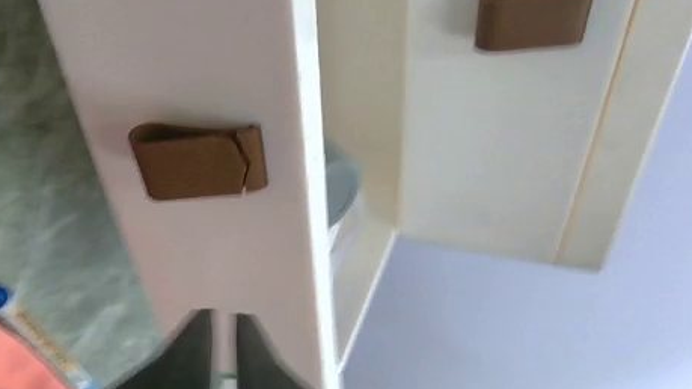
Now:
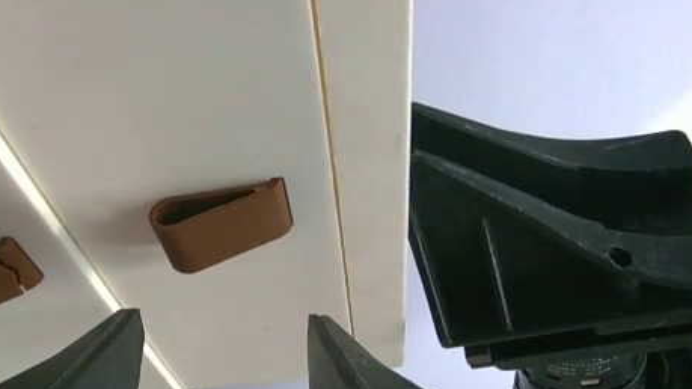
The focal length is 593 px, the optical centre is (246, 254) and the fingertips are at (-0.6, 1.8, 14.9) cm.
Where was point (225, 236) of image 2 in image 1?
[530, 24]
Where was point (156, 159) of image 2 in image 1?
out of view
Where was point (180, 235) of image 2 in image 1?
[500, 10]
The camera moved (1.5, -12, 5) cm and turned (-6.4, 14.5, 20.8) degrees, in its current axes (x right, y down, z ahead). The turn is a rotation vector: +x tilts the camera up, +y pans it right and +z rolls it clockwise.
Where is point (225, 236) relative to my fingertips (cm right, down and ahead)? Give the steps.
Match in image 1: (530, 24)
Lens distortion: small
Corrected for the turn = (530, 24) rotated by (6.4, -14.5, -20.8) degrees = (268, -97)
Parallax in y = -97 − 236 = -333 px
Pixels from centre = -97 − 254 = -351 px
Depth = (focal length × move down − pixels from centre × move ahead) ÷ parallax = (593 × (-12) − (-351) × 5) ÷ (-333) = (-7116 − (-1755)) ÷ (-333) = -5361 ÷ (-333) = 16.1 cm
Right of the camera = (x − centre x) × depth ÷ focal length = (225 − 246) × 16.1 ÷ 593 = -0.6 cm
Down from the camera = (y − centre y) × depth ÷ focal length = (236 − 254) × 16.1 ÷ 593 = -0.5 cm
From the fingertips = (right, down, depth) − fingertips = (-0.6, -0.5, 16.1) − (-0.6, 1.8, 14.9) = (0.0, -2.3, 1.2) cm
Would closing now pinch that exact spot? no
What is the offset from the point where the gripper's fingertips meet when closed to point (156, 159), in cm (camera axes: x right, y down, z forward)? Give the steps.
Match in image 1: out of view, so can't triangulate
Depth ≈ 14.6 cm
Right of the camera = (x − centre x) × depth ÷ focal length = (156 − 246) × 14.6 ÷ 593 = -2.2 cm
Down from the camera = (y − centre y) × depth ÷ focal length = (159 − 254) × 14.6 ÷ 593 = -2.3 cm
From the fingertips = (right, down, depth) − fingertips = (-2.2, -2.3, 14.6) − (-0.6, 1.8, 14.9) = (-1.6, -4.1, -0.3) cm
Would closing now pinch that exact spot? no
